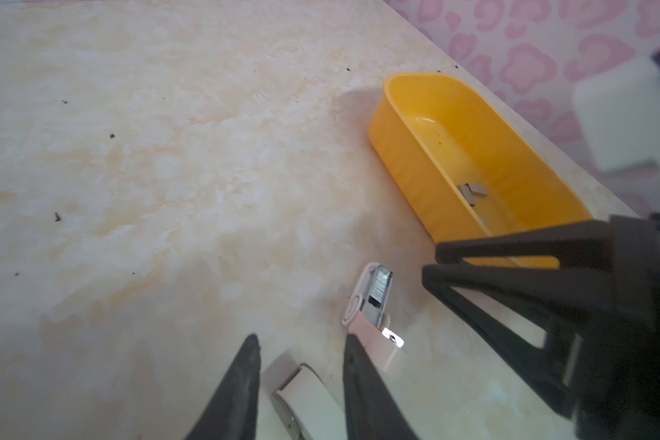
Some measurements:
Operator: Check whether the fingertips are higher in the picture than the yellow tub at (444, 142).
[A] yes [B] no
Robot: B
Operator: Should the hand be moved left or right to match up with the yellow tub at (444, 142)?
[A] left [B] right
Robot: B
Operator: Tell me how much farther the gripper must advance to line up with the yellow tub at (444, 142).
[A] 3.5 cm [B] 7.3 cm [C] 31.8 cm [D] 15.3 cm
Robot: C
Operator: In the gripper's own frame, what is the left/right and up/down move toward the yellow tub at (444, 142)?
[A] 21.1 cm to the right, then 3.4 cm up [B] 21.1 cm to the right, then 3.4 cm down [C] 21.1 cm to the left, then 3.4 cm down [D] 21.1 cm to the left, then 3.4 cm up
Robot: B
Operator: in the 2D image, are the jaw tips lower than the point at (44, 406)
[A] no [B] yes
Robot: A
